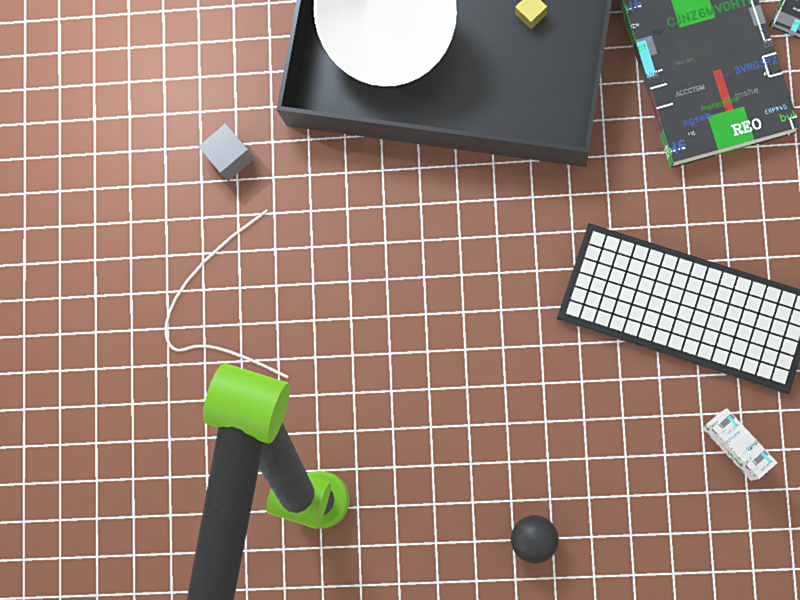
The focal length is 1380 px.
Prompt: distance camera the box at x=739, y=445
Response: 1.65 meters

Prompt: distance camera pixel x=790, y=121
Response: 1.74 meters

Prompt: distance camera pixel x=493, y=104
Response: 1.81 meters

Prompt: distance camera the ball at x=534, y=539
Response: 1.67 meters

